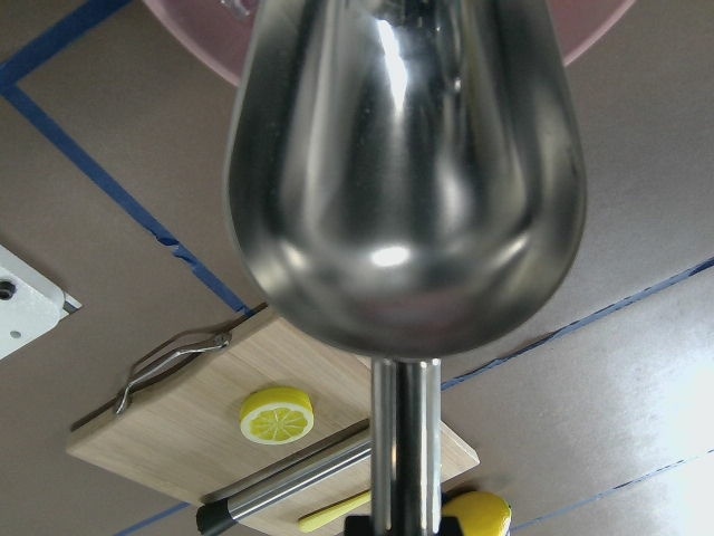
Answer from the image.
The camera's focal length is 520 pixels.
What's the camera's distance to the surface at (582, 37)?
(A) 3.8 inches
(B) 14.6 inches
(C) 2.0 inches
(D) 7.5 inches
D
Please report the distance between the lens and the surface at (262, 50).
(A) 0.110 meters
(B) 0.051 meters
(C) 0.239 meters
A
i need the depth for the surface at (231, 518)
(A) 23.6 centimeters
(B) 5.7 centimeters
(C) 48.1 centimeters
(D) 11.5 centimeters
C
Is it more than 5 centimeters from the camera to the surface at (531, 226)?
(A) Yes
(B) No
A
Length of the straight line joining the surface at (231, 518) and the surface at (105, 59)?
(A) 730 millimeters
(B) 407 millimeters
B
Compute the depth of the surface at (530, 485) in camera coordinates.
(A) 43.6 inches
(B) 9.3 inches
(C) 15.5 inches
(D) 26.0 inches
D
